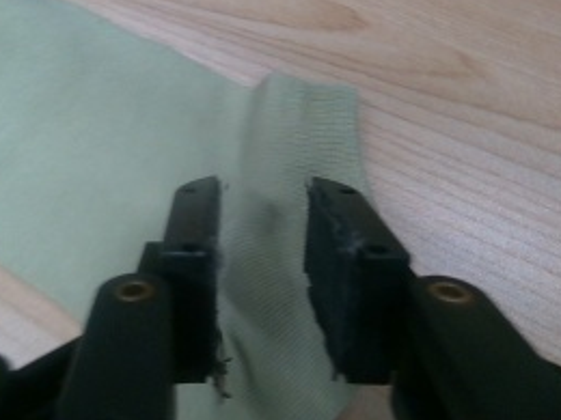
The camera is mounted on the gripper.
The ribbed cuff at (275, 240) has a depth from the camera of 4.0 inches.
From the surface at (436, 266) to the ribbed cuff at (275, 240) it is 1.9 inches.
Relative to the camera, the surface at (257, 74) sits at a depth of 5.4 inches.
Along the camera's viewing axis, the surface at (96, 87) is 4.8 inches out.
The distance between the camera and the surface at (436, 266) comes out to 5.1 inches.
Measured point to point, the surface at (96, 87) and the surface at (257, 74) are 1.8 inches apart.
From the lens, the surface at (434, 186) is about 5.3 inches away.
